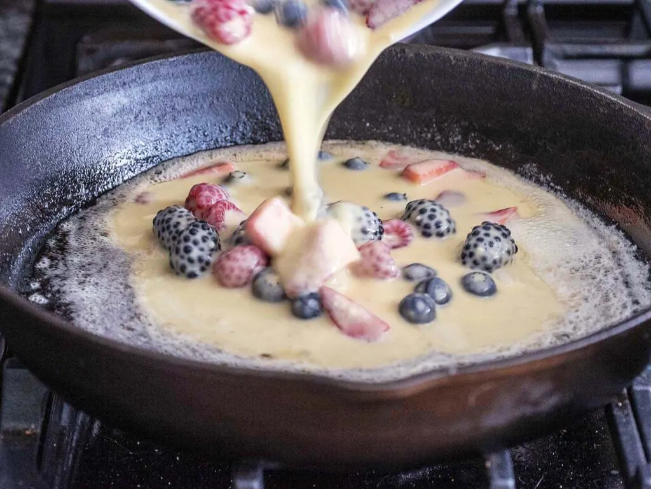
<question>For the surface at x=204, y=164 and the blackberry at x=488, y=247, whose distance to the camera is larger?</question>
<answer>The surface at x=204, y=164 sits farther back.</answer>
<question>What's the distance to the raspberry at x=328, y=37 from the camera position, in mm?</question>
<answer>I'd estimate 521 millimetres.</answer>
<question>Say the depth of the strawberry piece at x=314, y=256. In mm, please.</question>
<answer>It's 502 millimetres away.</answer>
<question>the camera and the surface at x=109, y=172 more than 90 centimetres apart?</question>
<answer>Nope</answer>
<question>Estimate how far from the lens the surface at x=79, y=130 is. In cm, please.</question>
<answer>Depth: 57.7 centimetres.</answer>
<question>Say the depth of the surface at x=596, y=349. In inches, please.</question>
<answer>I'd say 15.7 inches.</answer>
